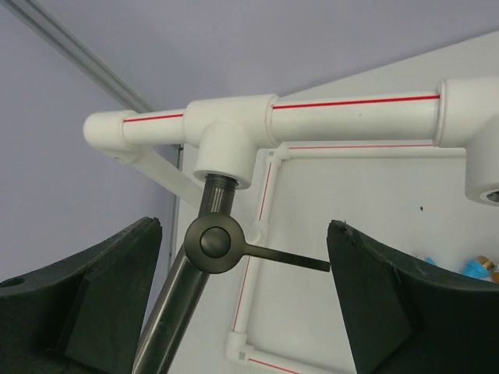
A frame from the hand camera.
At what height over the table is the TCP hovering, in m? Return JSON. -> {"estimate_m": 0.397}
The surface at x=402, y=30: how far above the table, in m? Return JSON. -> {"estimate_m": 0.068}
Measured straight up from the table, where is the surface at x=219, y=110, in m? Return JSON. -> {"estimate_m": 0.394}
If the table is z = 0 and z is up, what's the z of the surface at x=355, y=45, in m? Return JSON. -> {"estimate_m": 0.069}
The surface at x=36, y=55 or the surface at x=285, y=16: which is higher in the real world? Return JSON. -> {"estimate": "surface at x=36, y=55"}
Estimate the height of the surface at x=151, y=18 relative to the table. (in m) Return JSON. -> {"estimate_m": 0.281}
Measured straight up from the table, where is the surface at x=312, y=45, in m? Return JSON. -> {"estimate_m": 0.104}
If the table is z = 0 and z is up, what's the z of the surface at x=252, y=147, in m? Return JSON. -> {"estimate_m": 0.384}
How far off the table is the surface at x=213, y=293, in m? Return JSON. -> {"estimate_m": 0.000}
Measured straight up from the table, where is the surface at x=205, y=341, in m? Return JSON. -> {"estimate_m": 0.000}
